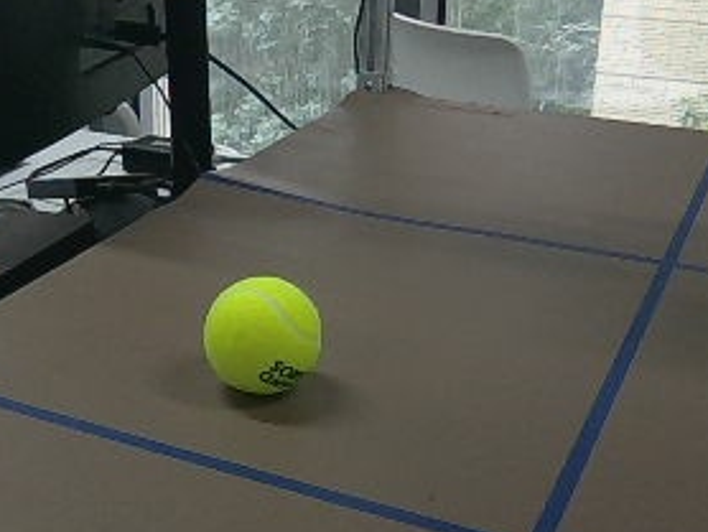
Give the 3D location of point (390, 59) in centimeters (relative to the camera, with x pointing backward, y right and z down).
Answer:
(-137.4, 4.2, -23.9)

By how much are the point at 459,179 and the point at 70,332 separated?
17.40 inches

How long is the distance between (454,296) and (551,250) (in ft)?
0.39

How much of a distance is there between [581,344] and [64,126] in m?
0.53

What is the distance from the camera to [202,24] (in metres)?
1.14

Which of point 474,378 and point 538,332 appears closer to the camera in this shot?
point 474,378

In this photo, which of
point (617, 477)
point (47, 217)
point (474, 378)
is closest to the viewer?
point (617, 477)

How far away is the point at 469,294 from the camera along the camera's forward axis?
0.84 m

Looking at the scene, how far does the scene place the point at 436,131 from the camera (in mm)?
1214

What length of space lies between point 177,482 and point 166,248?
1.060 feet

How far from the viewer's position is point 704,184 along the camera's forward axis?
1.08 meters

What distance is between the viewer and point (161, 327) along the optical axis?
0.77m

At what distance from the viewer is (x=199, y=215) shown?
3.180 ft

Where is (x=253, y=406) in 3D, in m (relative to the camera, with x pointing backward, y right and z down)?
(-0.678, -0.058, 0.080)

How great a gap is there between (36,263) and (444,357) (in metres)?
0.40

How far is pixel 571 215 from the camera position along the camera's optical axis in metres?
1.00

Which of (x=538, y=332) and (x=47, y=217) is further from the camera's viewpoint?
(x=47, y=217)

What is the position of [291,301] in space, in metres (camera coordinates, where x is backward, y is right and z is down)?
(-0.679, -0.036, 0.020)

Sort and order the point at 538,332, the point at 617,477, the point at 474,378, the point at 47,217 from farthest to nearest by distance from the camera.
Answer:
the point at 47,217, the point at 538,332, the point at 474,378, the point at 617,477

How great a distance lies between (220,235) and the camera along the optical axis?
0.93 meters

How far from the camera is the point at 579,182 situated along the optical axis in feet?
3.54

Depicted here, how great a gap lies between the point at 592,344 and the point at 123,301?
312 millimetres
